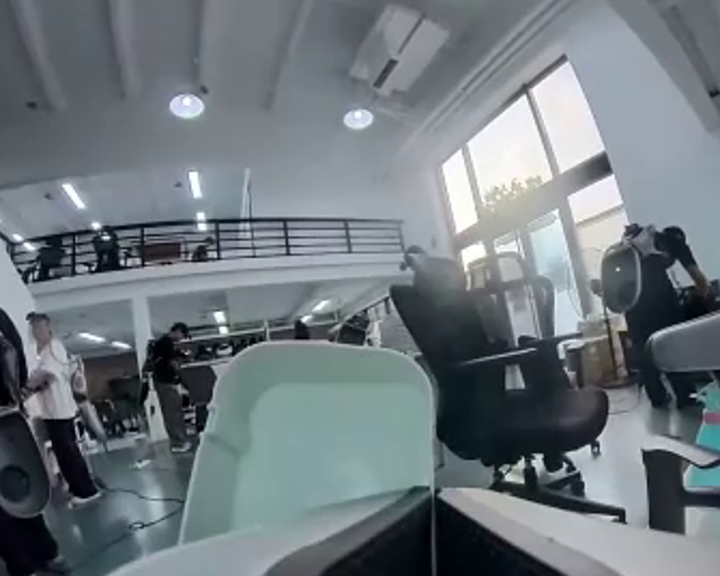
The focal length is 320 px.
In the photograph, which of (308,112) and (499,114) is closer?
(499,114)

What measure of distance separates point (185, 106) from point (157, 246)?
2.35 m

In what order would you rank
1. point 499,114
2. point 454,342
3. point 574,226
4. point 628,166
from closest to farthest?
point 454,342 → point 628,166 → point 574,226 → point 499,114

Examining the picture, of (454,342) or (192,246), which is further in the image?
(192,246)

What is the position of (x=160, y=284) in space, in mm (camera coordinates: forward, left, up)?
(5020, 3216, 109)

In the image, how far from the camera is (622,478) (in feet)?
3.47

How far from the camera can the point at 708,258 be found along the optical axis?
2.08 m

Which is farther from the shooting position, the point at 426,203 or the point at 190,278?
the point at 426,203

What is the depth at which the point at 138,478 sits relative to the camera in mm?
2627

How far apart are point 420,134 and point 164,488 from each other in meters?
6.55

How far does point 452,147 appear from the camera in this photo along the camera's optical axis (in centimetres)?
602.1

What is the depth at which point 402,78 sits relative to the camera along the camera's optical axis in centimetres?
513.6

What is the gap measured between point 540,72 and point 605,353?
417.7 centimetres

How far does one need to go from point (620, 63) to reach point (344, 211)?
5.50 m

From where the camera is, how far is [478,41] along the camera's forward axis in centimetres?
433.0

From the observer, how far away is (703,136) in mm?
1984

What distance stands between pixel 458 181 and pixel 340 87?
2.87m

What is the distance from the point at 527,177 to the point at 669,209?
7.781 ft

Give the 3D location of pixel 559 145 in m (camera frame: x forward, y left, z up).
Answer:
(3.947, -2.744, 2.145)

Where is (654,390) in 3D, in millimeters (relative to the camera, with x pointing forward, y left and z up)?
(1878, -2370, -790)

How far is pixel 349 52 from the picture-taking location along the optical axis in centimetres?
515.9

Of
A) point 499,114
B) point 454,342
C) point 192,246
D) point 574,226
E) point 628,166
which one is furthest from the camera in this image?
point 192,246

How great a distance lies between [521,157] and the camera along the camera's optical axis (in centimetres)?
464.2
